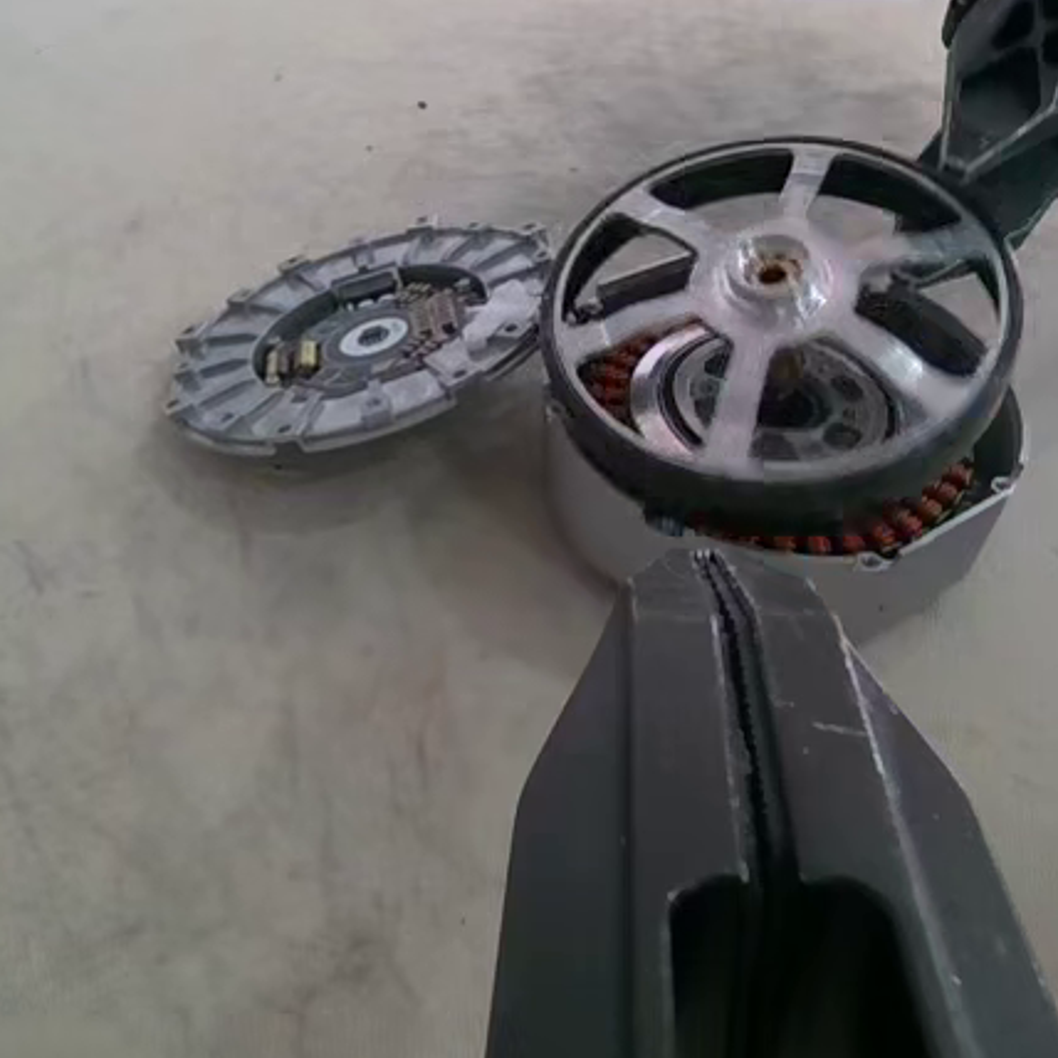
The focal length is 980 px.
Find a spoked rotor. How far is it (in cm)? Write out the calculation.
Position in the image: (829, 305)
Opposite edges: (542, 332), (1019, 332)
Size in pixels = 1019 − 542 = 477 px
True size ≈ 7.8 cm
Depth = focal length × true size / size in pixels = 980 × 7.8 / 477 = 16.0 cm
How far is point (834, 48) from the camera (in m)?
0.356
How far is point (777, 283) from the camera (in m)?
0.162
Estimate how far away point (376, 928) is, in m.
0.139
